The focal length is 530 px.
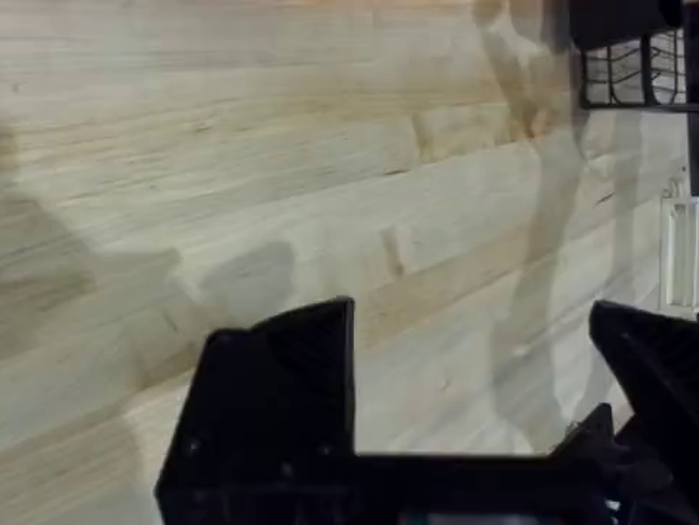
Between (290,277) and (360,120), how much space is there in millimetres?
142

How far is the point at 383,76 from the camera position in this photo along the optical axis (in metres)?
0.45

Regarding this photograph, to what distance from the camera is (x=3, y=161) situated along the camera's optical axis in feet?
0.90

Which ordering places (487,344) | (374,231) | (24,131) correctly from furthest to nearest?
(487,344) > (374,231) > (24,131)

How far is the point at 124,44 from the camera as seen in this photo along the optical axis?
31.2 cm

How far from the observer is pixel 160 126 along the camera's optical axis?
32.7 cm

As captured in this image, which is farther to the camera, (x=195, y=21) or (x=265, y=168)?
(x=265, y=168)

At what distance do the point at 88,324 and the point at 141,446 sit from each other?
0.273 feet

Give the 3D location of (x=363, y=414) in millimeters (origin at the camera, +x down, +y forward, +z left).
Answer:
(127, 442, -12)

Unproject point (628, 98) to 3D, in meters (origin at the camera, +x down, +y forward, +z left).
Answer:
(-0.234, 0.755, -0.399)

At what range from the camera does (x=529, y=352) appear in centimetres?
61.2

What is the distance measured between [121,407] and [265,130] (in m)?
0.20

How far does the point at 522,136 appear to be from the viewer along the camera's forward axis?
58.5cm

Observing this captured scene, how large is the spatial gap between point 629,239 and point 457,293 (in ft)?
1.34

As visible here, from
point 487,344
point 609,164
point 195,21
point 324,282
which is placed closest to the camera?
point 195,21

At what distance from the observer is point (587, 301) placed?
703mm

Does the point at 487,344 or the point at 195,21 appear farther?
the point at 487,344

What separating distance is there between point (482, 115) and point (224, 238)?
1.023 feet

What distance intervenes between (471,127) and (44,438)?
17.14 inches

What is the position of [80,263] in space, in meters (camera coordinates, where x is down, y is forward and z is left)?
(0.000, 0.300, 0.151)

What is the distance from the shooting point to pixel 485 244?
0.55m

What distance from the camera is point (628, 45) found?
75.3 cm
